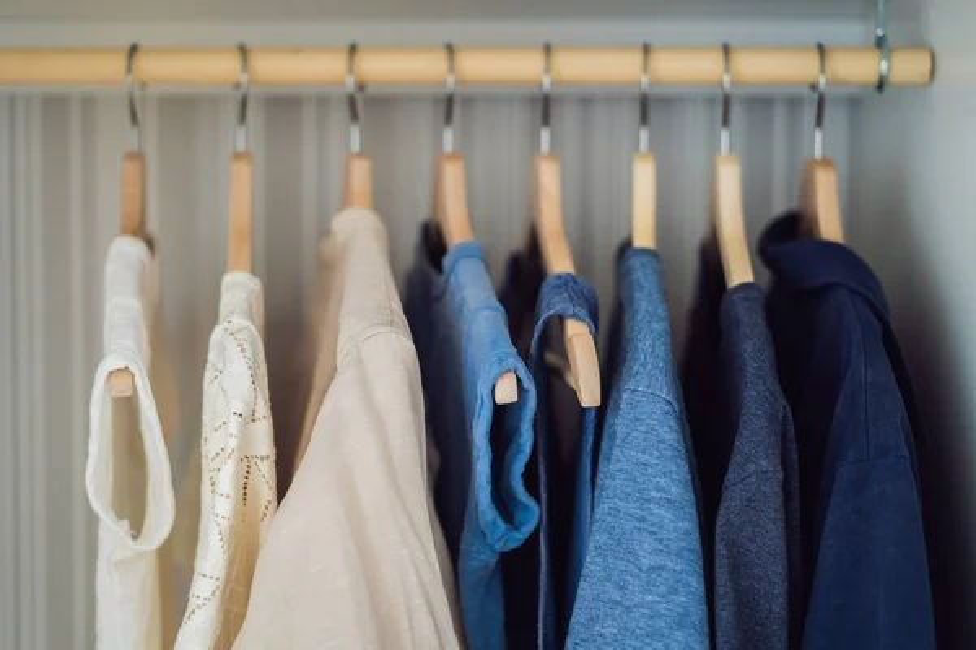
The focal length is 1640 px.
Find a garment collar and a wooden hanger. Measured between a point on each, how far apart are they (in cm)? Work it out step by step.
Garment collar: at (817, 262), depth ≈ 94.3 cm
Wooden hanger: at (562, 247), depth ≈ 95.8 cm
Gap across the image ≈ 14.7 cm
Depth gap = 95.8 - 94.3 = 1.5 cm
Distance = √(gap across the image² + depth gap²) = √(14.7² + 1.5²) = 14.8 cm
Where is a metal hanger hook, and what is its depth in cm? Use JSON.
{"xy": [820, 103], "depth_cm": 99.8}
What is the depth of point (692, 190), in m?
1.15
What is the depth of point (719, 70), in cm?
98.3
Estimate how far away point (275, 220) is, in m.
1.14
